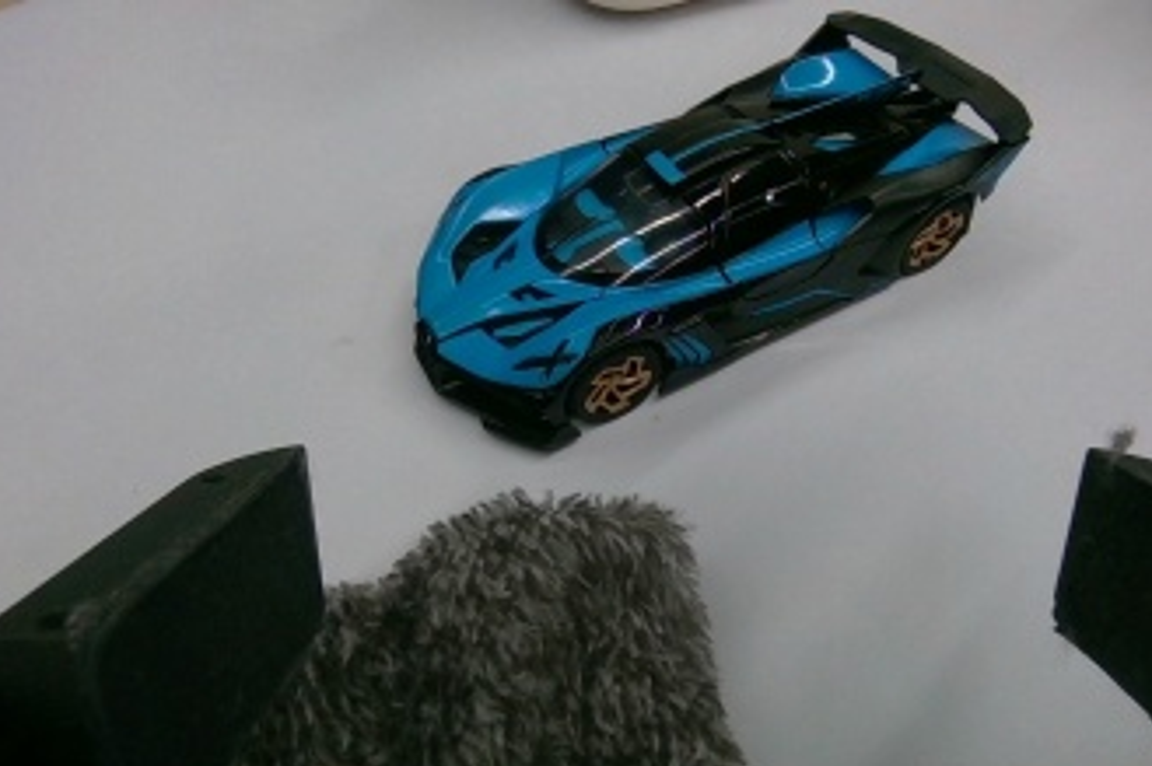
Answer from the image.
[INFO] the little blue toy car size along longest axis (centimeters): 15.5
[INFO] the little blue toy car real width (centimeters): 5.8
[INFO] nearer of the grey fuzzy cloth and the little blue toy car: grey fuzzy cloth
